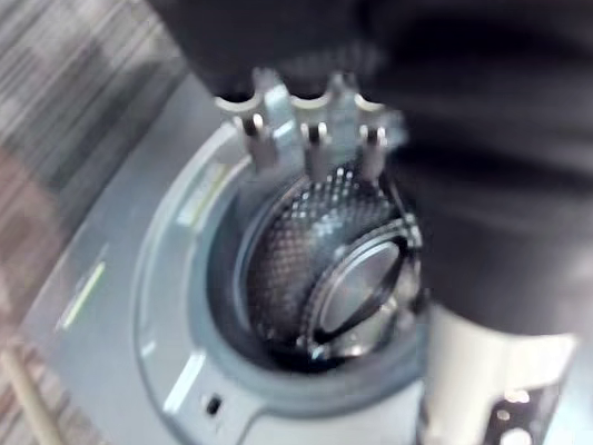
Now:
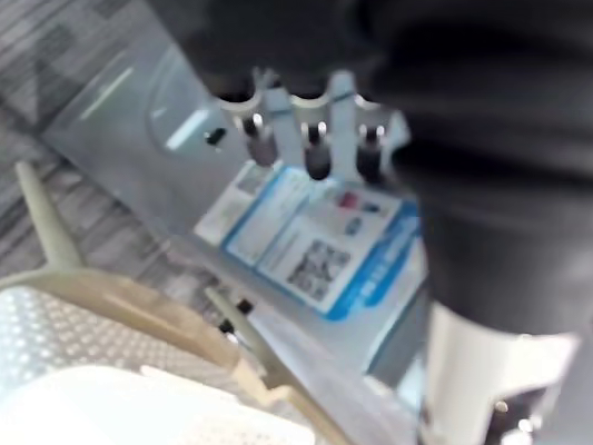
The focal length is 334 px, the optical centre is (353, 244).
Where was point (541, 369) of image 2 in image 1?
on the gripper
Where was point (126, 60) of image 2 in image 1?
[85, 232]
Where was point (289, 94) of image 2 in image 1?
on the gripper
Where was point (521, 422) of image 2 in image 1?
on the gripper
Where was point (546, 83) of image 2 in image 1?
on the gripper
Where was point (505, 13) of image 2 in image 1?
on the gripper
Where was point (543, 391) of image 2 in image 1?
on the gripper
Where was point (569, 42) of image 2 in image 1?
on the gripper
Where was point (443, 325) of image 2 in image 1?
on the gripper
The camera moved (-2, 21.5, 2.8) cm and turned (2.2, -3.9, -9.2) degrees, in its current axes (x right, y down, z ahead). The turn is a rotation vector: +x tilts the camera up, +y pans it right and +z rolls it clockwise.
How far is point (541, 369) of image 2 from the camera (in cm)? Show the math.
Same point in image 1: it moves with the camera, so can't triangulate
Depth ~ 5.8 cm
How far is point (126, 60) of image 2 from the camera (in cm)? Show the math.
Same point in image 1: (85, 232)
Lens distortion: small
With the camera's turn undone = (85, 232) rotated by (-2.2, 3.9, 9.2) degrees = (125, 206)
Shift in y = 206 - 60 = 146 px
Pixels from centre = 206 - 244 = -38 px
Depth = (focal length * move down - pixels from centre * move ahead) / shift = (334 * 21.5 - (-38) * 2.8) / 146 = (7181 - (-106.4)) / 146 = 7287.4 / 146 = 49.9 cm
